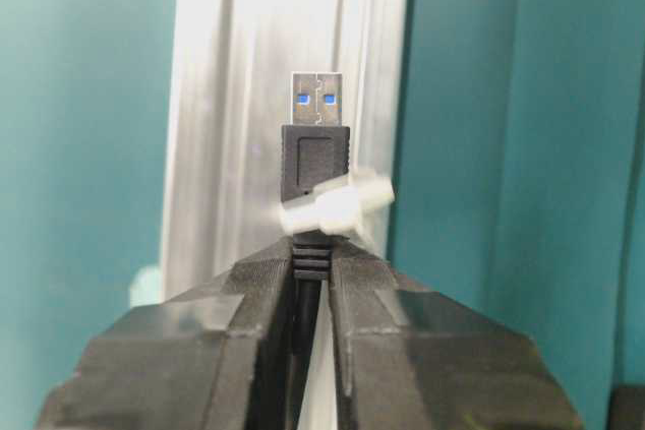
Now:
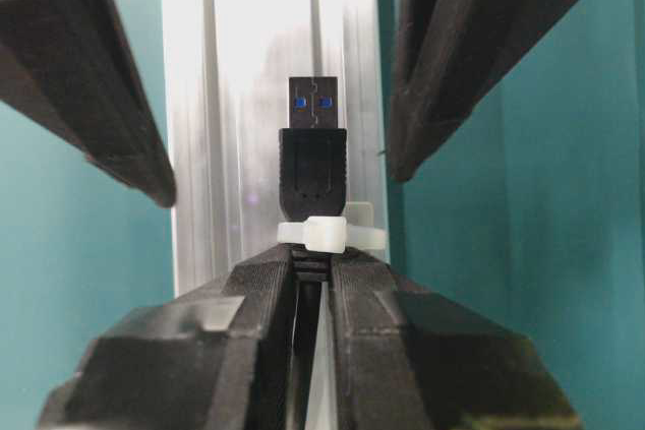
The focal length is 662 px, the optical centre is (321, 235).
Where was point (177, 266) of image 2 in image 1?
[167, 212]
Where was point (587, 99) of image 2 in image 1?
[593, 99]
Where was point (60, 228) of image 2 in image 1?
[42, 154]
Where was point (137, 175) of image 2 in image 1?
moved
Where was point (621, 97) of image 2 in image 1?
[624, 102]
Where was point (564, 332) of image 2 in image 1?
[536, 326]
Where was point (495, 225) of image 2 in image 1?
[487, 212]
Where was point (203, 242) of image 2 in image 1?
[197, 190]
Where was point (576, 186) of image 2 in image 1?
[569, 184]
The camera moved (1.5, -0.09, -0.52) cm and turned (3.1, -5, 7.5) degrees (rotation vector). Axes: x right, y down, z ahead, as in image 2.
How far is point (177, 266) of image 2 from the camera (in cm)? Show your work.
Match in image 1: (167, 212)
Lens distortion: small
Without the rotation = (167, 212) rotated by (-3.1, 5, -7.5) degrees = (227, 264)
Disparity in x = 227 - 177 = 50 px
Pixels from centre = 227 - 321 = -94 px
Depth = (focal length * move right - pixels from centre * move ahead) / disparity = (662 * 1.5 - (-94) * (-0.52)) / 50 = (993 - 48.88) / 50 = 944.12 / 50 = 18.9 cm
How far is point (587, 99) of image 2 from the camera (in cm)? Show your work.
Match in image 1: (593, 99)
Lens distortion: small
Without the rotation = (593, 99) rotated by (-3.1, 5, -7.5) degrees = (641, 92)
Disparity in x = 641 - 587 = 54 px
Pixels from centre = 641 - 321 = 320 px
Depth = (focal length * move right - pixels from centre * move ahead) / disparity = (662 * 1.5 - 320 * (-0.52)) / 54 = (993 - (-166.4)) / 54 = 1159.4 / 54 = 21.5 cm
